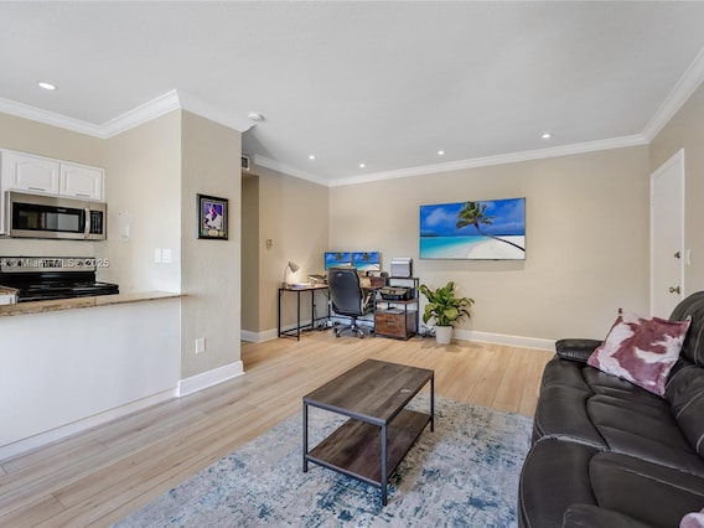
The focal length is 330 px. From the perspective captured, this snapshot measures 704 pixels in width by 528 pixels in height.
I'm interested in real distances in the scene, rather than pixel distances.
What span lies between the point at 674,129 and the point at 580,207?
3.98 feet

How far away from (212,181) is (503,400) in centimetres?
317

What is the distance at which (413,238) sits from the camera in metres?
5.04

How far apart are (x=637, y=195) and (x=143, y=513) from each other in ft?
16.6

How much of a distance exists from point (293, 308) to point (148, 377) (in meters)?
2.62

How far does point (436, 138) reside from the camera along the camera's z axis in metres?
3.71

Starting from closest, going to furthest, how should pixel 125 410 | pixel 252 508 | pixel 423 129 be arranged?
1. pixel 252 508
2. pixel 125 410
3. pixel 423 129

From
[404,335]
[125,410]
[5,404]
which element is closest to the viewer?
[5,404]

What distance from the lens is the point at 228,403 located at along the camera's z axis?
2613 mm

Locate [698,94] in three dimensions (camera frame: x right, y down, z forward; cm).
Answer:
(253, -124, 242)

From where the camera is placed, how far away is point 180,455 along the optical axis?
75.8 inches

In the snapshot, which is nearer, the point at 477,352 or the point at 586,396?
the point at 586,396

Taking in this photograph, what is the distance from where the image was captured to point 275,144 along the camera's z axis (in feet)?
12.9

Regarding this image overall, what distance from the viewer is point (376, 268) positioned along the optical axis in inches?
208

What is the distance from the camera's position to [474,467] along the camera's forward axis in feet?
5.97

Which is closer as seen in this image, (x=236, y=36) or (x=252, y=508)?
(x=252, y=508)

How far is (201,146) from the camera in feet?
9.42

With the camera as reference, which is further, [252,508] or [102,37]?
[102,37]

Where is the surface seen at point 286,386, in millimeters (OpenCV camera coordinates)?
(-594, 1112, 2952)

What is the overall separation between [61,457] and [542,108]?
14.5 feet

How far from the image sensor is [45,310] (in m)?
1.96

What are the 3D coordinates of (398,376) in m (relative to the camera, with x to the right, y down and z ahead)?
(0.29, 0.71, 2.07)

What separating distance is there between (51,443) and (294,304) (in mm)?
3232
